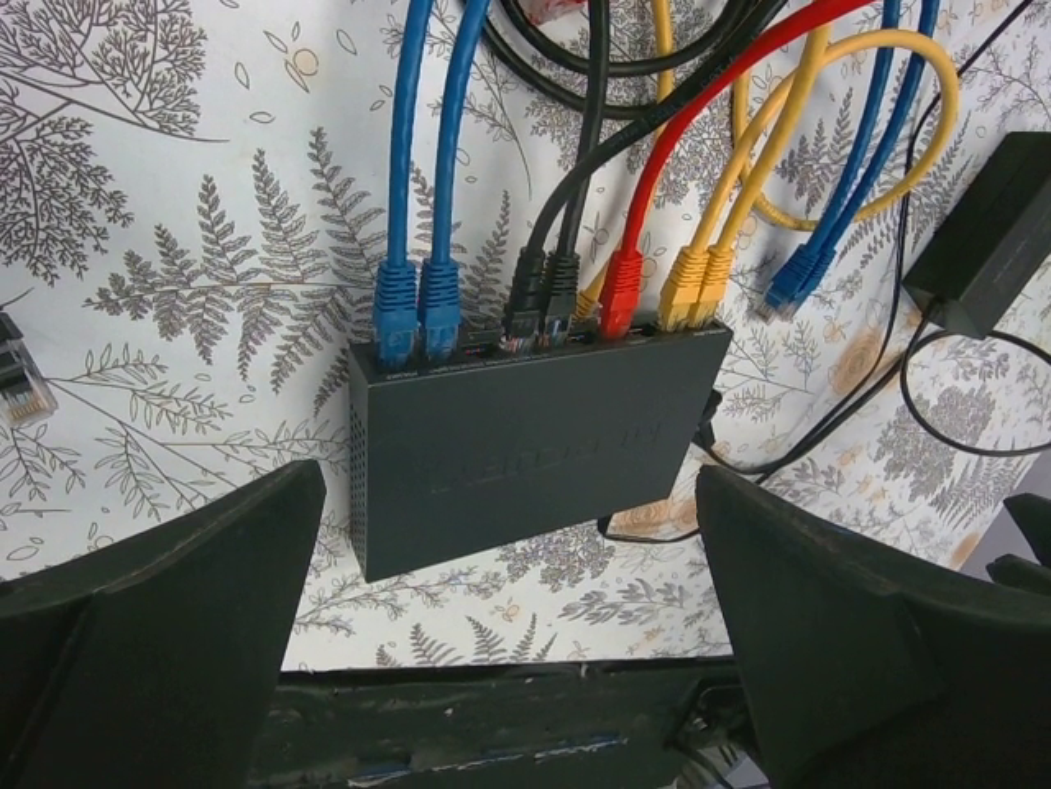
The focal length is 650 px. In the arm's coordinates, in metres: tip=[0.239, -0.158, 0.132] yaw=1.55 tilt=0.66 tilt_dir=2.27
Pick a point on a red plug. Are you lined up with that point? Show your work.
Red plug: at (618, 299)
Where the gripper would land if lowered vertically: (385, 359)
Offset right in the picture ≈ 0.090 m
Offset up in the picture ≈ 0.009 m
Picture right, in the arm's axes = (cos(yaw), sin(yaw)) = (cos(1.55), sin(1.55)) = (0.021, 1.000)
Picture up, in the arm's axes = (-sin(yaw), cos(yaw)) = (-1.000, 0.021)
Move = offset right · picture right + offset up · picture up = 0.090 · (0.021, 1.000) + 0.009 · (-1.000, 0.021) = (-0.007, 0.090) m
Goal = tip + move = (0.239, -0.158) + (-0.007, 0.090) = (0.232, -0.068) m
Length of the move = √((-0.007)² + 0.090²) = 0.090 m
Lined up (within 0.02 m)? 0.090 ≥ 0.02, so no
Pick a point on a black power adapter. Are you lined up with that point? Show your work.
Black power adapter: at (991, 245)
Where the gripper would land if lowered vertically: (385, 359)
Offset right in the picture ≈ 0.351 m
Offset up in the picture ≈ 0.002 m
Picture right, in the arm's axes = (cos(yaw), sin(yaw)) = (cos(1.55), sin(1.55)) = (0.021, 1.000)
Picture up, in the arm's axes = (-sin(yaw), cos(yaw)) = (-1.000, 0.021)
Move = offset right · picture right + offset up · picture up = 0.351 · (0.021, 1.000) + 0.002 · (-1.000, 0.021) = (0.005, 0.351) m
Goal = tip + move = (0.239, -0.158) + (0.005, 0.351) = (0.244, 0.193) m
Length of the move = √(0.005² + 0.351²) = 0.351 m
Lined up (within 0.02 m)? 0.351 ≥ 0.02, so no
